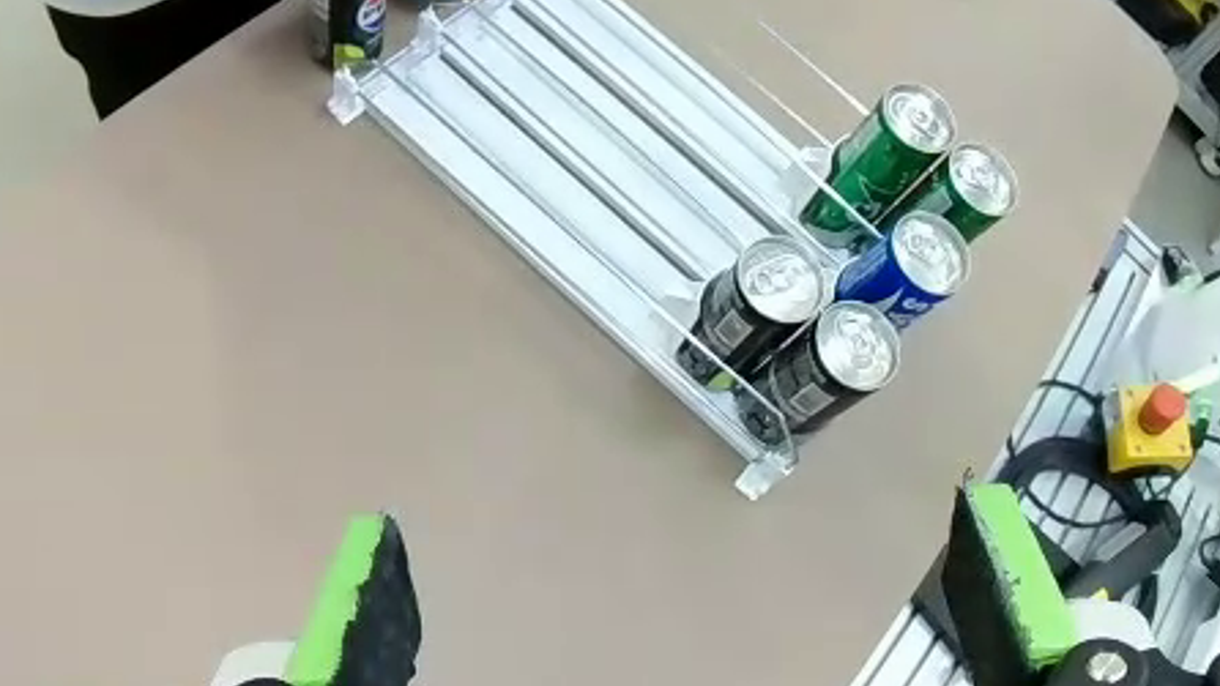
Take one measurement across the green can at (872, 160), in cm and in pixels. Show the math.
Actual span: about 5.2 cm
Edge pixels: (846, 137), (907, 191)
Span in pixels = sqrt((907 - 846)^2 + (191 - 137)^2) = 81 px
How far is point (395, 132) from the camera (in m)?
0.646
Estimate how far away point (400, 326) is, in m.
0.593
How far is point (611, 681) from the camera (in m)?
0.530
